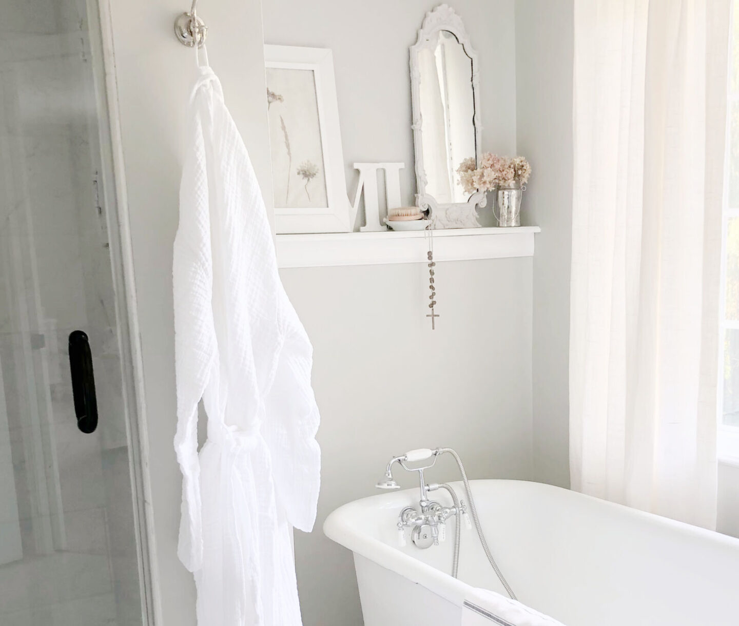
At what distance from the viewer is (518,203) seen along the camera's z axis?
2627mm

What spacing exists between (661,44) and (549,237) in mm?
836

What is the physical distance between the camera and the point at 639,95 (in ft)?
6.70

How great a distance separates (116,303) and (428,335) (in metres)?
1.45

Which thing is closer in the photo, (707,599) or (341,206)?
(707,599)

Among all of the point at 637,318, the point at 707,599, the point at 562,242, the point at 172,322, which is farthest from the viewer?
the point at 562,242

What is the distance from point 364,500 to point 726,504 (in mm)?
1089

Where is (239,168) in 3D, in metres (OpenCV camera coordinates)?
(-0.25, -0.28, 1.31)

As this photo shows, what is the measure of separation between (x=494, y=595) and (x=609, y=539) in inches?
25.3

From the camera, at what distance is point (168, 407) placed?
1379 mm

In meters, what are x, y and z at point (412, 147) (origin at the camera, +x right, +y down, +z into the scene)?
(0.16, -0.61, 2.53)

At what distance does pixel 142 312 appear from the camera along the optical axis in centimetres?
135

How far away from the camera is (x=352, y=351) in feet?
7.98

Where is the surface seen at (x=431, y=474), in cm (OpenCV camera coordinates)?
(24, 62, 261)

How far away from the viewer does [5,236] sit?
1151 mm

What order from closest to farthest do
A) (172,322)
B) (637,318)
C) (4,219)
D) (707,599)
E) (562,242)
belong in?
(4,219) → (172,322) → (707,599) → (637,318) → (562,242)

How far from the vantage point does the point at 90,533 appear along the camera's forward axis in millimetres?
1283

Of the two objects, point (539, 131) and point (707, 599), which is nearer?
point (707, 599)

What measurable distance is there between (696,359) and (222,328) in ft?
4.56

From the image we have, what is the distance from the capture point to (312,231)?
7.60 ft

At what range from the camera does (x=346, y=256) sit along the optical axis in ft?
7.82

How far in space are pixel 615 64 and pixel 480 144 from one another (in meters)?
0.60

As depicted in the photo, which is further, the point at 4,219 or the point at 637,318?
the point at 637,318
